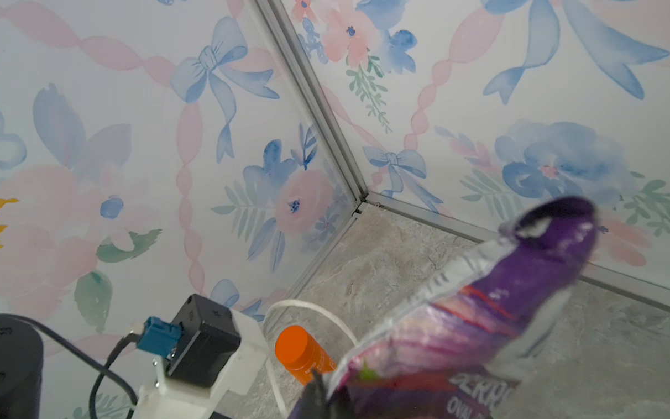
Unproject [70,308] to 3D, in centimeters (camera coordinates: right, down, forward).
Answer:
(-35.6, 12.4, 49.9)

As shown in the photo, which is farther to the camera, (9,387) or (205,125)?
(205,125)

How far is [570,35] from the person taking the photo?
358 mm

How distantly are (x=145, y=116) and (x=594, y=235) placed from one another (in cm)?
55.0

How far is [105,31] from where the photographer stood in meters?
0.451

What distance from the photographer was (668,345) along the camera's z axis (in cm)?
43.8

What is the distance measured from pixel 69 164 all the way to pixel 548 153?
1.962ft

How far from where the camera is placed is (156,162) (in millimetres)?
534

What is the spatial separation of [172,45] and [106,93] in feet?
0.361

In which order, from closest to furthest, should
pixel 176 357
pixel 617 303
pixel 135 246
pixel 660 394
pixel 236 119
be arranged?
pixel 176 357, pixel 660 394, pixel 617 303, pixel 135 246, pixel 236 119

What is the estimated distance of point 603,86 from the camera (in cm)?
37.0

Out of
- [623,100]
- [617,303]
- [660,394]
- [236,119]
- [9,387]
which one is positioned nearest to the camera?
[9,387]

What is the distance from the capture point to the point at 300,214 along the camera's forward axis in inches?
29.89

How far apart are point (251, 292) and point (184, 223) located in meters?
0.198

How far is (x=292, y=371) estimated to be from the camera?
51.3 cm

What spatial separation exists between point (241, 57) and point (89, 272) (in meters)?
0.369

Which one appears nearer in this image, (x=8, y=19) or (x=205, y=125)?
(x=8, y=19)

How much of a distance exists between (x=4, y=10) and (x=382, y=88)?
0.469 metres

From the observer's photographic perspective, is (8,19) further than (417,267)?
No

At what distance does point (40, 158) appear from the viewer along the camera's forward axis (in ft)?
1.421

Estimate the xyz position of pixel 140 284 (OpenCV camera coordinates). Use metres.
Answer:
(-0.293, 0.105, 0.557)

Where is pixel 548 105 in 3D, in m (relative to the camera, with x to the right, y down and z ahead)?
(0.242, -0.111, 0.423)

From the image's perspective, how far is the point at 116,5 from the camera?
1.485 feet
